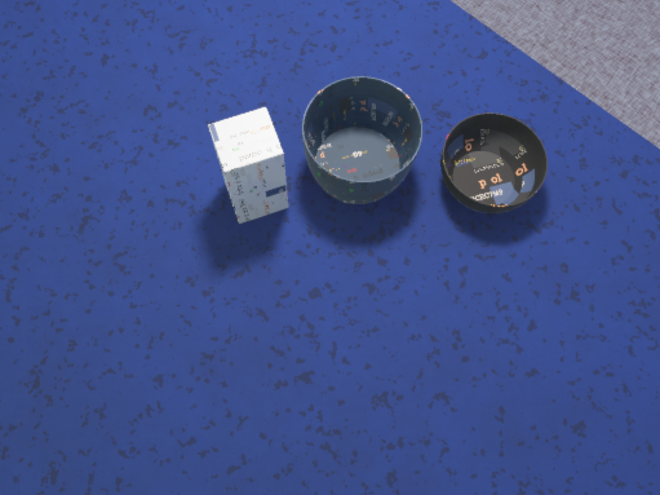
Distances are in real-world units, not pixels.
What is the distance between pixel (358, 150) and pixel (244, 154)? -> 18.0cm
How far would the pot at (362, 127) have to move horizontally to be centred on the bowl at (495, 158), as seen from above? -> 14.0cm
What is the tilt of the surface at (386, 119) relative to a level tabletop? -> 78 deg
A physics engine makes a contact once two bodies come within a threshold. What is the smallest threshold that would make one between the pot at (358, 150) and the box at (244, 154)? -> 2.8cm
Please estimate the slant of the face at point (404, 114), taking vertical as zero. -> 4 deg
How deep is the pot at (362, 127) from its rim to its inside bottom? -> 8.2cm
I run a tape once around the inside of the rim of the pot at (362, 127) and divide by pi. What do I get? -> 11.7cm
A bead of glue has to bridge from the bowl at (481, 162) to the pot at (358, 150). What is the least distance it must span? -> 2.7cm
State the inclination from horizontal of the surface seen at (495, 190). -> 0 deg
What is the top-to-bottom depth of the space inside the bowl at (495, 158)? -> 4.9cm
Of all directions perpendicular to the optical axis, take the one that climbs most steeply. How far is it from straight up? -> 71 deg
